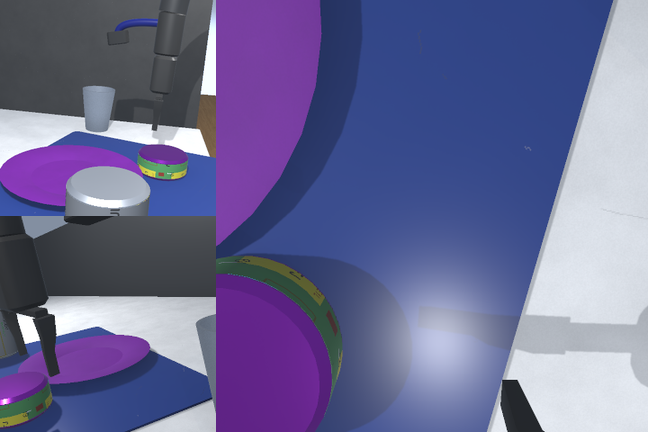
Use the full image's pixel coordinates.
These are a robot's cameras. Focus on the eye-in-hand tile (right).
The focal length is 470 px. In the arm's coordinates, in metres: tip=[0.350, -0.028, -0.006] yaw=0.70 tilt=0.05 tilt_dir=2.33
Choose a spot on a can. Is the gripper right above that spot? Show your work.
Can: at (239, 346)
Where the gripper would land: (374, 305)
Offset right in the picture ≈ -0.049 m
Offset up in the picture ≈ -0.005 m
Picture right, in the arm's axes = (cos(yaw), sin(yaw)) = (cos(0.70), sin(0.70)) = (0.765, 0.644)
Picture up, in the arm's axes = (-sin(yaw), cos(yaw)) = (-0.644, 0.765)
Move = offset right × picture right + offset up × picture up = -0.049 × (0.765, 0.644) + (-0.005) × (-0.644, 0.765) = (-0.034, -0.035) m
Target = tip + move = (0.350, -0.028) + (-0.034, -0.035) = (0.316, -0.063) m
Length of the move = √((-0.034)² + (-0.035)²) = 0.049 m
Lined up (within 0.02 m)? 0.049 ≥ 0.02, so no
